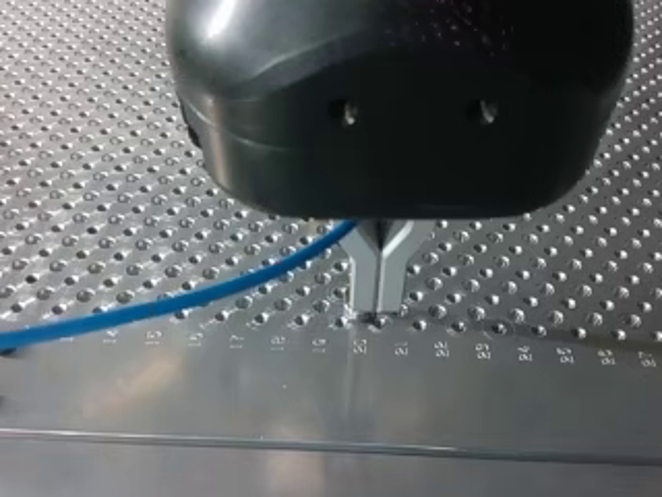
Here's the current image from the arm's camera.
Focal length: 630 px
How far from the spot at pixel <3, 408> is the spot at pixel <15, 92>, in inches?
Best guess: 11.0 inches.
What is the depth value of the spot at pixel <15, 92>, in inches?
The depth is 18.2 inches.
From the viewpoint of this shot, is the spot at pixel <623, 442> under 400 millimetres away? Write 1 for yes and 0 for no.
1
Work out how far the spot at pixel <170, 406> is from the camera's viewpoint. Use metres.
That's 0.274 metres.
